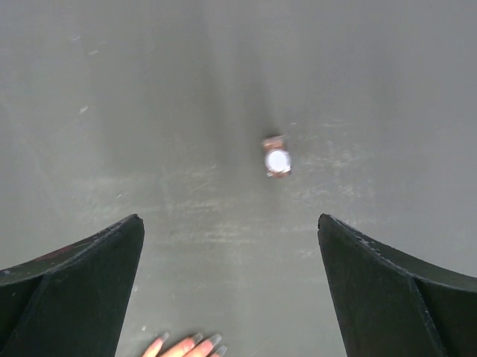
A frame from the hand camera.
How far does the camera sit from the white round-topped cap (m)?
Approximately 0.211 metres.
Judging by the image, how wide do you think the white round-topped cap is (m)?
Approximately 0.017 metres.
